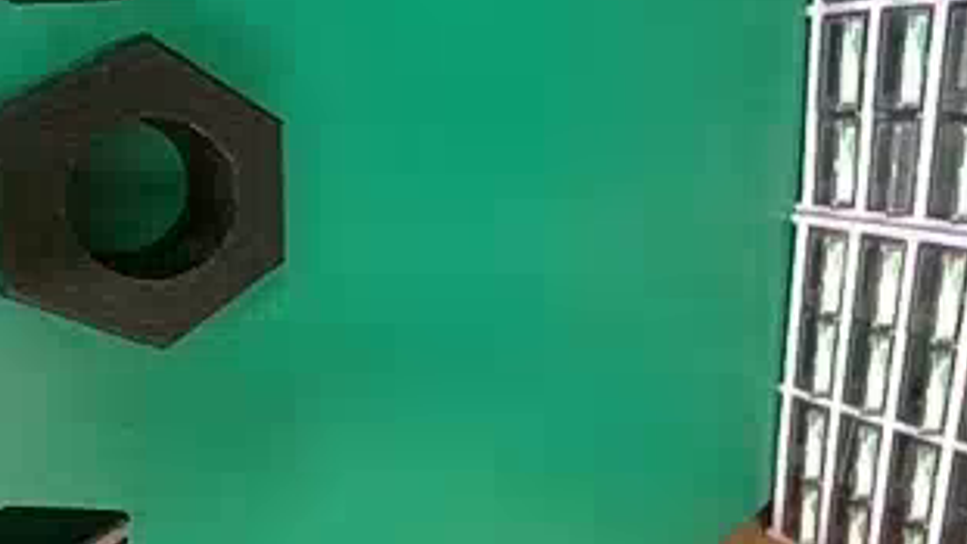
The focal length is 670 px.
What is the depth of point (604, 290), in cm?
43.3
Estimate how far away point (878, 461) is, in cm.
55.7
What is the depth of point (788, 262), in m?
0.58
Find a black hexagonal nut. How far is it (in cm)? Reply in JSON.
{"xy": [144, 293], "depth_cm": 21.0}
